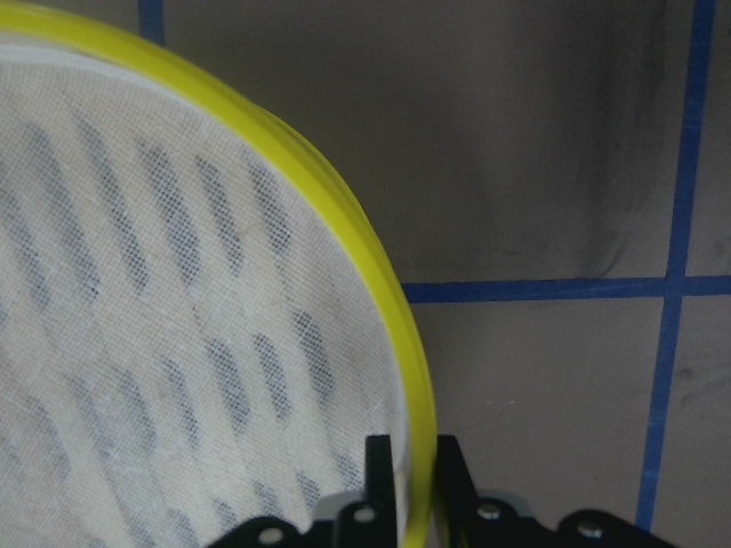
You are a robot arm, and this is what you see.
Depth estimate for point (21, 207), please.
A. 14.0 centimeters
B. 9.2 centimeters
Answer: A
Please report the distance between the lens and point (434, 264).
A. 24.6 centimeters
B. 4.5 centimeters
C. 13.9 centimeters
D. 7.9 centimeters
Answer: A
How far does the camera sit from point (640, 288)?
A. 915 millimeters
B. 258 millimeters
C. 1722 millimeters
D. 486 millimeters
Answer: B
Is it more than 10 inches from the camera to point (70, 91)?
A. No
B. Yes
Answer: A
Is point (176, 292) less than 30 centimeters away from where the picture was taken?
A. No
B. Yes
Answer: B
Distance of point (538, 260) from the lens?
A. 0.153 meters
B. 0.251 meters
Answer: B
